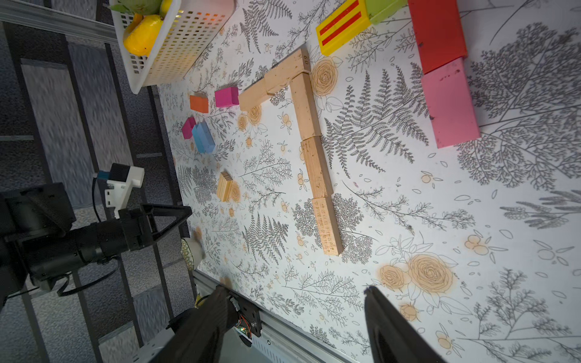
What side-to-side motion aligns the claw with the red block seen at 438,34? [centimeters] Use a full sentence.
To line the gripper up with the red block seen at 438,34, it needs to move 11.5 centimeters right.

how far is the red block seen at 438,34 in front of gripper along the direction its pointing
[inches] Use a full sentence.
Projected onto the approach axis, the distance from the fingertips to the red block seen at 438,34 comes to 5.3 inches.

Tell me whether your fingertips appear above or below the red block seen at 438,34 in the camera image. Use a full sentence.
The fingertips appear below the red block seen at 438,34 in the camera image.

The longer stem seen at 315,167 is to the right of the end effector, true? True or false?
true

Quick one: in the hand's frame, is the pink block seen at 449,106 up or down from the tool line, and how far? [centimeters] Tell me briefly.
The gripper should go 6.6 centimeters up.

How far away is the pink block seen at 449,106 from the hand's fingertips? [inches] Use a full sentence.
The gap between the jaw tips and the pink block seen at 449,106 is about 7.2 inches.

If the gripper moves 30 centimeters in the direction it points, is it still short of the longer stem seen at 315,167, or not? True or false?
false

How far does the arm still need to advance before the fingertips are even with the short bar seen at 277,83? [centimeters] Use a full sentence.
The approach-axis offset between the TCP and the short bar seen at 277,83 is 25.4 centimeters.

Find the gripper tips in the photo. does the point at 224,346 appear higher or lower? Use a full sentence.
The point at 224,346 is lower in the photo.

